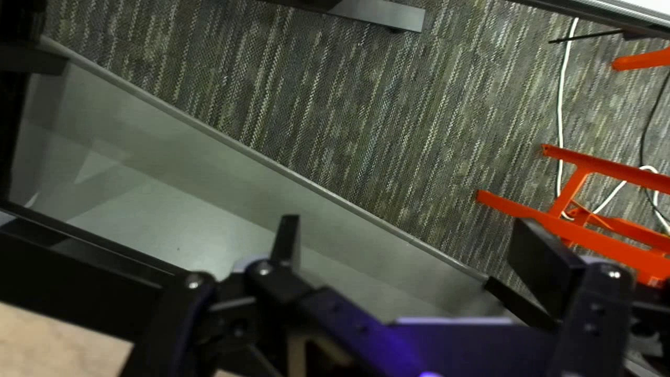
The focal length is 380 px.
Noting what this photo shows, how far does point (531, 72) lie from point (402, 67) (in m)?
0.447

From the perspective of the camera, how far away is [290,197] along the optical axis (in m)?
1.165

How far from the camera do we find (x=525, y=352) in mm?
85

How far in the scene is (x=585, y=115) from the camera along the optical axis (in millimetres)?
1331

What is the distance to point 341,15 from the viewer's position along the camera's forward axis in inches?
41.51

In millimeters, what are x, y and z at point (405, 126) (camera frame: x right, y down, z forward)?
(216, -195, 1190)

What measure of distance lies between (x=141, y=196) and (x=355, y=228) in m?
0.634

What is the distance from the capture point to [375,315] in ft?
4.270

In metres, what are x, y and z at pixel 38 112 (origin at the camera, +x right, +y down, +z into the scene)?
(-0.750, -0.194, 0.968)

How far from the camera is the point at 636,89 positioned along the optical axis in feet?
4.446

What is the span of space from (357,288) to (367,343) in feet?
4.028

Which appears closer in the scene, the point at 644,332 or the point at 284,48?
the point at 644,332

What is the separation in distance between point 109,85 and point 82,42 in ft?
0.378

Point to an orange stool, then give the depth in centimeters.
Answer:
(581, 209), 124.7 centimeters

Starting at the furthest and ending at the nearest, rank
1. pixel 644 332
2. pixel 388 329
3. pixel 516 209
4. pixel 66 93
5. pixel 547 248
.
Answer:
pixel 516 209
pixel 66 93
pixel 547 248
pixel 644 332
pixel 388 329

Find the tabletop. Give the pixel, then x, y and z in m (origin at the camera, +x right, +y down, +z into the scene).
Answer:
(52, 343), at (-0.093, 0.051, 0.127)

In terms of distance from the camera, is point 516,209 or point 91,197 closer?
point 91,197

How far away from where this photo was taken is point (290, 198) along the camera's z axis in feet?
3.821

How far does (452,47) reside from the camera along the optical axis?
1.165 m
